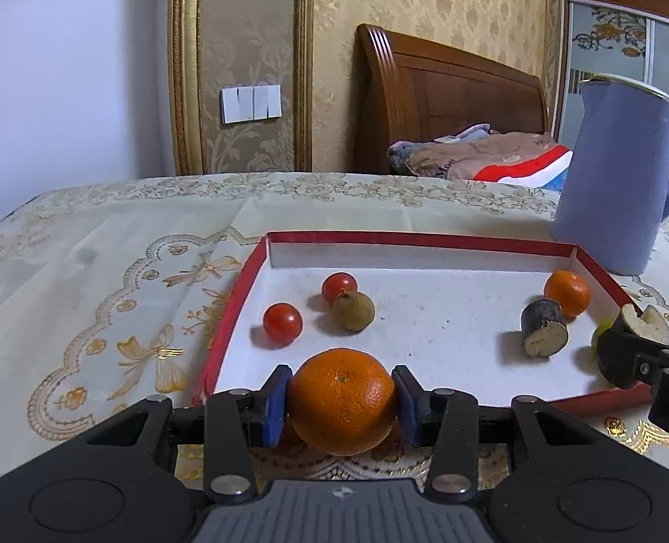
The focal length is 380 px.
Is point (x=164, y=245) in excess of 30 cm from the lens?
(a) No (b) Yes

b

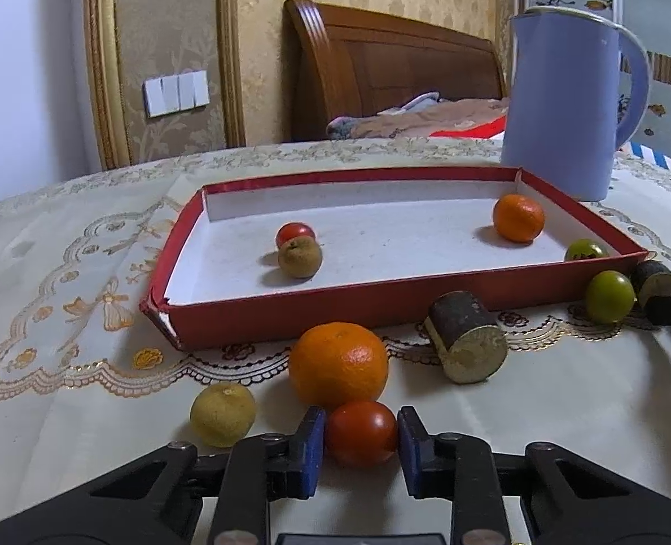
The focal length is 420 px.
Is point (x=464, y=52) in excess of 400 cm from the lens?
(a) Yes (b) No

b

